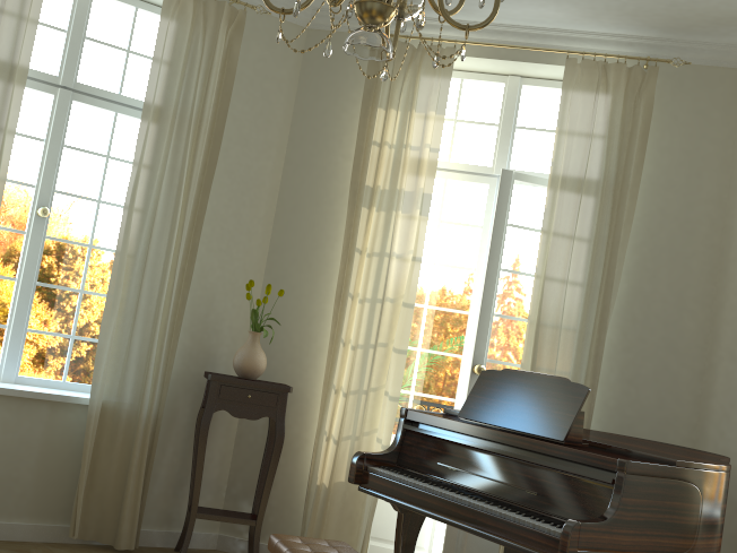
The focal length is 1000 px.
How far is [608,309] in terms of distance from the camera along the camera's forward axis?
596 centimetres

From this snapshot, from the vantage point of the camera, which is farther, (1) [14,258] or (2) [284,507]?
(2) [284,507]

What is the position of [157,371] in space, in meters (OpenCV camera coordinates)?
(-1.27, 0.57, 6.00)

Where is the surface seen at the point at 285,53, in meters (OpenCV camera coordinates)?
(-0.56, -1.49, 6.65)

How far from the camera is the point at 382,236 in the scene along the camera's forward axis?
630 cm

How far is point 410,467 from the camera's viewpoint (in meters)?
4.99

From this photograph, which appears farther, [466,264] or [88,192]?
[466,264]

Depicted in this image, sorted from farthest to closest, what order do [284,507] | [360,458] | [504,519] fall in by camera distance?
1. [284,507]
2. [360,458]
3. [504,519]

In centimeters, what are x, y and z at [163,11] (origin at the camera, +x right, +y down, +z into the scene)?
(-124, -160, 598)

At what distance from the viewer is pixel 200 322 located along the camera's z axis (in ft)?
20.9

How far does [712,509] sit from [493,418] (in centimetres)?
101

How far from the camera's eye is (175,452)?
630 cm

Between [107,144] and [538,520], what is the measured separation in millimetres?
3724

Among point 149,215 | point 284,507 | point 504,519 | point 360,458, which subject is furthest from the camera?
point 284,507

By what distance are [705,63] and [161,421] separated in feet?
13.1

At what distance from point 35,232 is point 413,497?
2948mm

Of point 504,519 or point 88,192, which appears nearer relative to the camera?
point 504,519

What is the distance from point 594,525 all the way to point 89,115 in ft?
13.3

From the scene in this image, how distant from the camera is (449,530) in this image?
6.20 m

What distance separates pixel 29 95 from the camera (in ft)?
19.8

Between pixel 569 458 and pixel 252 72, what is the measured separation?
11.5ft

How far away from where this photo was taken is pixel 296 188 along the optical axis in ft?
21.8

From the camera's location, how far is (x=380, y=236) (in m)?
6.30
